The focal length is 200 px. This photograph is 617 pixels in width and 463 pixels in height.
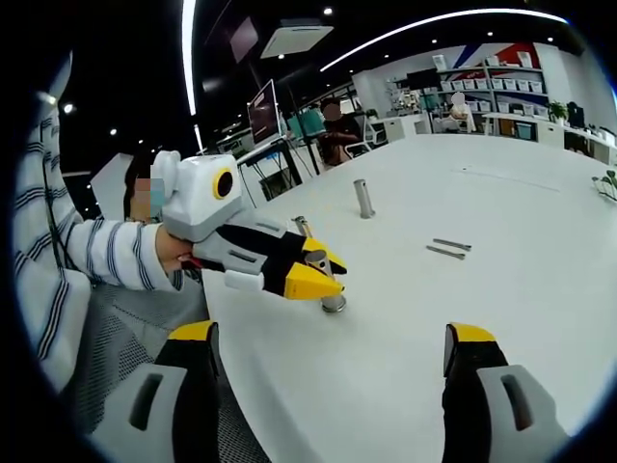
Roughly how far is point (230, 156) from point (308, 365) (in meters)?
0.199

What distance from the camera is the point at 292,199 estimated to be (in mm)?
577

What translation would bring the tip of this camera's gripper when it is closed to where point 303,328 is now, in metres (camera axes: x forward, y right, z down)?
(0.068, -0.023, 0.032)

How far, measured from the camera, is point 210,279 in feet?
1.117

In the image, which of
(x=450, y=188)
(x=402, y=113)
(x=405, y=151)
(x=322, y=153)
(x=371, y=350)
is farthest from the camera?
(x=402, y=113)

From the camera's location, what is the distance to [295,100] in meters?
1.672

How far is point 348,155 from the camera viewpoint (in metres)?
2.223

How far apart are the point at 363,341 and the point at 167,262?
0.214 metres

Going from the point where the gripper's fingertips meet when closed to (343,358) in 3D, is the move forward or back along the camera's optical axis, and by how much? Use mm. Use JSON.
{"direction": "forward", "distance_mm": 26}

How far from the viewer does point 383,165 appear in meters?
0.593

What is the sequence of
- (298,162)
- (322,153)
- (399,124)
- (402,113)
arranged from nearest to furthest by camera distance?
(298,162)
(322,153)
(399,124)
(402,113)

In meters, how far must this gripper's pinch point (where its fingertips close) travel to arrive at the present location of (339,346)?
0.054

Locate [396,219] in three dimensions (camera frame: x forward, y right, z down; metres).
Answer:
(0.310, 0.119, -0.027)

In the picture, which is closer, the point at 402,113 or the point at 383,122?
the point at 383,122

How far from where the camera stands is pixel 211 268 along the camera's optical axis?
159mm

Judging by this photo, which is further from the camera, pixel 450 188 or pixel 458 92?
pixel 458 92

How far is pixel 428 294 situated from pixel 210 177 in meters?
0.223

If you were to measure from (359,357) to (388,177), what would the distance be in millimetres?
445

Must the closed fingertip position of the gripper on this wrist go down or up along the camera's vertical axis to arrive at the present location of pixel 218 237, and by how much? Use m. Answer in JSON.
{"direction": "up", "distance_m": 0.060}

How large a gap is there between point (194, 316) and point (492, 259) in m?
0.418

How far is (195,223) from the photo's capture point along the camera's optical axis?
13.9cm

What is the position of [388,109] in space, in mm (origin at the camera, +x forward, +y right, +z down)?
(4819, 1886, -3629)

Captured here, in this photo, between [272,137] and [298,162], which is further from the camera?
[298,162]

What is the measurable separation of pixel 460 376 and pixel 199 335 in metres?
0.120

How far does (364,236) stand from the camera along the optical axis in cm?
29.9

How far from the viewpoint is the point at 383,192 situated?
41.5 centimetres

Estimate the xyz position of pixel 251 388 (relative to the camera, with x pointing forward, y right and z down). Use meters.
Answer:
(0.143, -0.066, 0.142)
